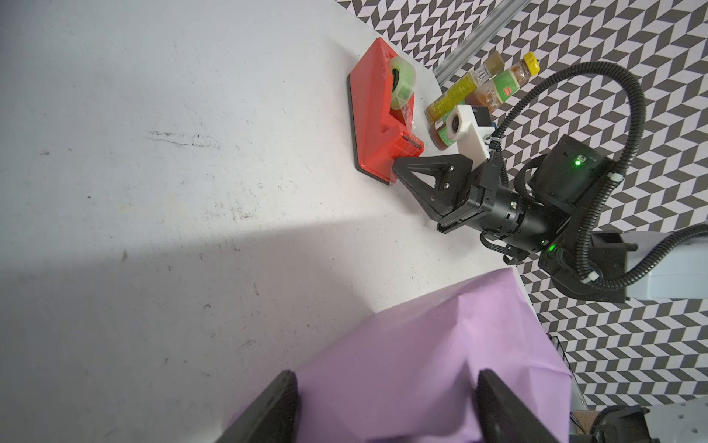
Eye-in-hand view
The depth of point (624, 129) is 20.4 inches.
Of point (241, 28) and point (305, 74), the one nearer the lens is point (241, 28).
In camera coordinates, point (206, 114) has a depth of 7.8 inches.
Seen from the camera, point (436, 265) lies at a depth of 14.1 inches.
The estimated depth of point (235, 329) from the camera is 6.3 inches.
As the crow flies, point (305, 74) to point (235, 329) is 11.3 inches.
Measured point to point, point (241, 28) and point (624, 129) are 27.9 inches apart.
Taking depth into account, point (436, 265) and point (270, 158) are 9.8 inches apart.
